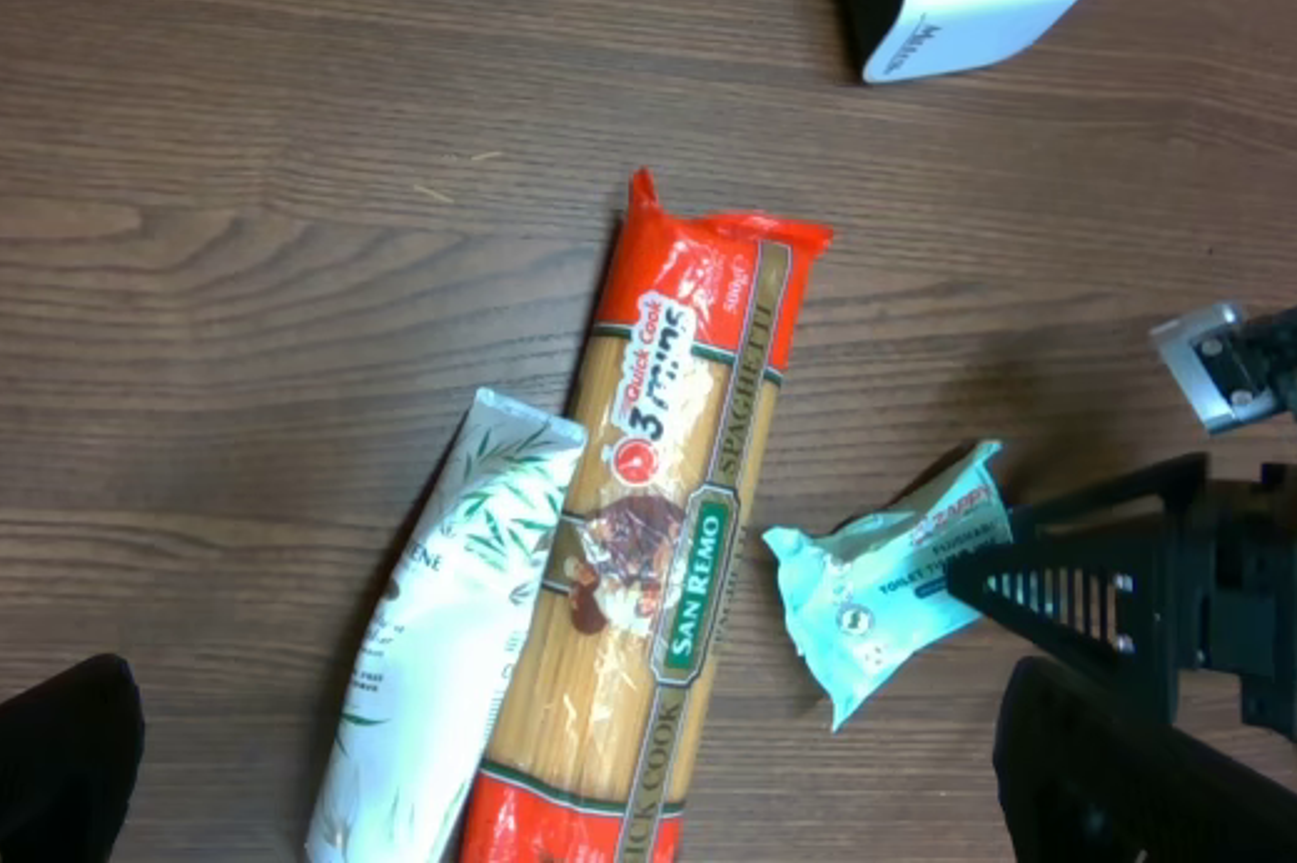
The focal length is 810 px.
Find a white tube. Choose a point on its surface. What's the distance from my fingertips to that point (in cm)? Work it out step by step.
Where the fingertips would meet: pixel (548, 703), depth ≈ 9.5 cm
White tube: pixel (445, 637), depth ≈ 29.5 cm
Forward = object depth − fingertip depth = 29.5 − 9.5 = 20.0 cm
Right of the fingertips ≈ -4.0 cm
Down from the fingertips ≈ 4.6 cm
Straight-line distance = √(forward² + right² + down²) = √(20.0² + (-4.0)² + 4.6²) = 20.9 cm
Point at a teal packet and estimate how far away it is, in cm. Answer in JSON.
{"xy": [861, 577], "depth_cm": 32.1}
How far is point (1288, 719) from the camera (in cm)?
24.1
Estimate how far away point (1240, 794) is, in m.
0.064
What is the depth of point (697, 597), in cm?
32.0
